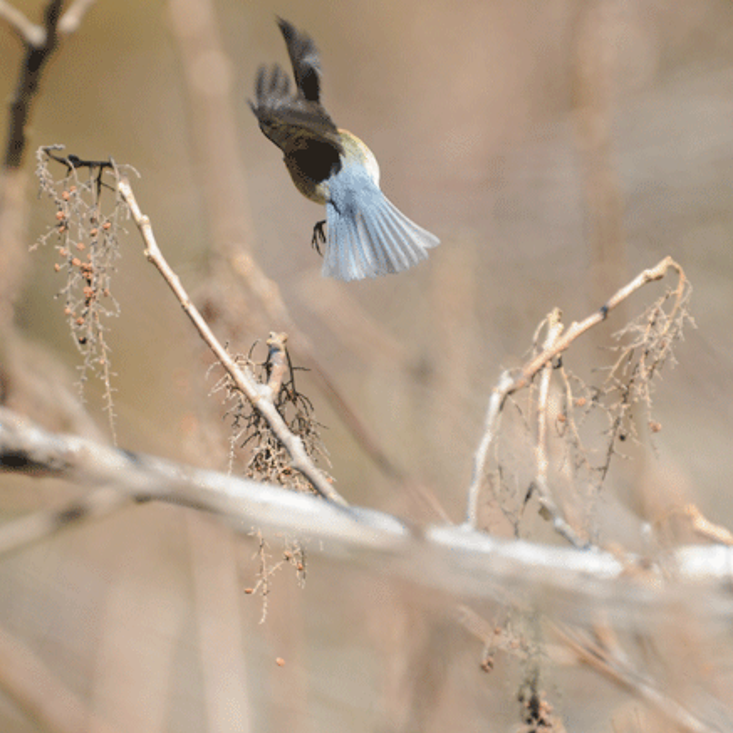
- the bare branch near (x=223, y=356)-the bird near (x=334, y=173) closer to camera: the bare branch
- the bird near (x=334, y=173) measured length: 6 in
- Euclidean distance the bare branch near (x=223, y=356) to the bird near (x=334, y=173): 8 in
